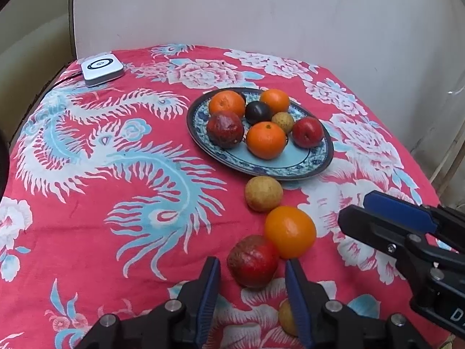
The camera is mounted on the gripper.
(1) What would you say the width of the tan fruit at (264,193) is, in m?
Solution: It measures about 0.027 metres.
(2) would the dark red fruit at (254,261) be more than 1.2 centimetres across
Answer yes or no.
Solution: Yes
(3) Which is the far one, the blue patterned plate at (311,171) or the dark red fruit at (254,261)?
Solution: The blue patterned plate lies farther out.
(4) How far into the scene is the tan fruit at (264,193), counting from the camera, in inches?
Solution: It's 5.8 inches away.
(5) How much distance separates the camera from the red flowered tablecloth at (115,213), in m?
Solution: Its depth is about 0.135 metres.
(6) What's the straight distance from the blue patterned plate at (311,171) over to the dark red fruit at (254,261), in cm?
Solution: Approximately 10.3 centimetres.
